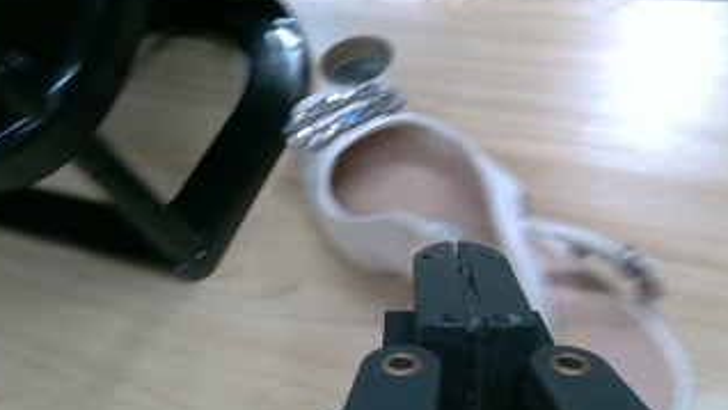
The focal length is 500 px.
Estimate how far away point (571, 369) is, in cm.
7.4
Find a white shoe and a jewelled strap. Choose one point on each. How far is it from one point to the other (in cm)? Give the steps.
White shoe: pixel (408, 188), depth ≈ 23.3 cm
Jewelled strap: pixel (317, 124), depth ≈ 23.9 cm
Offset across the image ≈ 5.5 cm
Depth offset = 23.9 - 23.3 = 0.6 cm
Straight-line distance = √(offset across the image² + depth offset²) = √(5.5² + 0.6²) = 5.5 cm
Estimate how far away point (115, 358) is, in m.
0.236
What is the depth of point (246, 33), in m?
0.339
